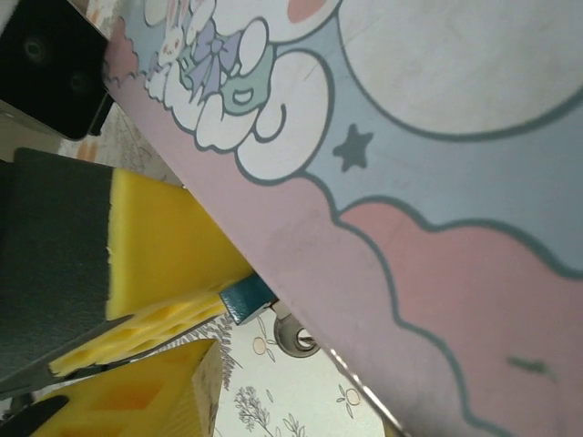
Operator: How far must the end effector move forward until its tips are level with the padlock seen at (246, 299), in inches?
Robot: 0.3 in
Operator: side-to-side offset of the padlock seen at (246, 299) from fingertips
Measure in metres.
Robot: left 0.014 m
